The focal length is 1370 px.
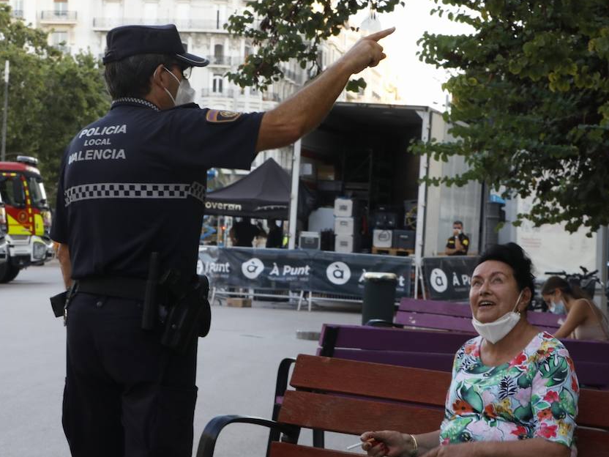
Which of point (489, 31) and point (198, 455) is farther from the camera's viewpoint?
point (489, 31)

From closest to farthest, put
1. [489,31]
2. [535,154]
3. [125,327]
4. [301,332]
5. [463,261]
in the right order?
[125,327], [489,31], [535,154], [301,332], [463,261]

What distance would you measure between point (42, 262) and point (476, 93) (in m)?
28.5

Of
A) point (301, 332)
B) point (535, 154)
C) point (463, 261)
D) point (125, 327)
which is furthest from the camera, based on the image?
point (463, 261)

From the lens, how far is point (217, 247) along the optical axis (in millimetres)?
26241

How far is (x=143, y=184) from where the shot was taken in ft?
13.0

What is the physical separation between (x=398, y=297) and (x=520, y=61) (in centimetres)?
1403

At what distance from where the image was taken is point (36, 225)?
37.1 m

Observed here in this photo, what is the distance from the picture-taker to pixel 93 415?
410 centimetres

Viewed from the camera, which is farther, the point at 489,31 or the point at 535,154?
the point at 535,154

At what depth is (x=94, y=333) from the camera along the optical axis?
3995mm

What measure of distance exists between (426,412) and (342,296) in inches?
808

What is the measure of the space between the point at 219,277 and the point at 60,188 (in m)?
21.8

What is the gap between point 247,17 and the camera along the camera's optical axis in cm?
1241

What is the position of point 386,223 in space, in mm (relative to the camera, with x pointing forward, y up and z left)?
(27229, 94, -1625)

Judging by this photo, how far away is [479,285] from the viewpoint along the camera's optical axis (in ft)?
15.0

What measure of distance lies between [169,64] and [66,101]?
63076mm

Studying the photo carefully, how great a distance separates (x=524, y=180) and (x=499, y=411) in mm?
11028

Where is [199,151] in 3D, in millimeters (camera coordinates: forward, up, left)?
(3886, 219, 298)

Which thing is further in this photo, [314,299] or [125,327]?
[314,299]

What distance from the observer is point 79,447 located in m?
4.16

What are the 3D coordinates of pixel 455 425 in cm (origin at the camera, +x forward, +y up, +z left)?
(438, -63, -49)

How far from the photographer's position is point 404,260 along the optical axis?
79.3 ft
